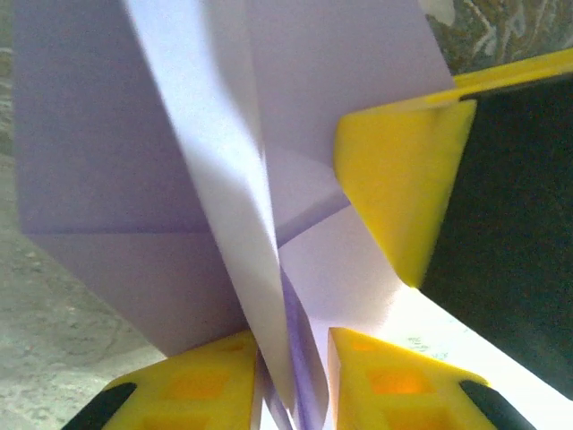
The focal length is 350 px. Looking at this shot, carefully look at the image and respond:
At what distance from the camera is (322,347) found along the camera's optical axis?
111 mm

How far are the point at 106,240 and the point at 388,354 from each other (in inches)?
2.74

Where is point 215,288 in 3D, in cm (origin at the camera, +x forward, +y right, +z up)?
(9.4, -2.0, -1.9)

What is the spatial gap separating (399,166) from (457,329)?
10.3cm

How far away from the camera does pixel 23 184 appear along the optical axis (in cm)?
7.4

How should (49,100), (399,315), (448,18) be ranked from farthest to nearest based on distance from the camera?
1. (399,315)
2. (448,18)
3. (49,100)

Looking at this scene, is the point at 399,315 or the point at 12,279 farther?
the point at 399,315

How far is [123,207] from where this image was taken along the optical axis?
0.083 meters

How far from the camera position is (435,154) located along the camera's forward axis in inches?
2.26

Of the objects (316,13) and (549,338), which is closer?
(549,338)

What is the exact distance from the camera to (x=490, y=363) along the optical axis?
0.153 metres

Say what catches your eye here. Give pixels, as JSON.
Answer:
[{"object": "loose folded layers", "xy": [179, 134]}]

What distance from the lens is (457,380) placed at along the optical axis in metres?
0.062

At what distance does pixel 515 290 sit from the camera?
0.190 feet

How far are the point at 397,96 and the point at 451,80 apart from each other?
0.015 m

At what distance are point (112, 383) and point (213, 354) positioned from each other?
0.020 m

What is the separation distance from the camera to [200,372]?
0.070 m

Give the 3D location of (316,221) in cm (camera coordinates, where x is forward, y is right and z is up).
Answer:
(9.9, 0.7, -0.2)
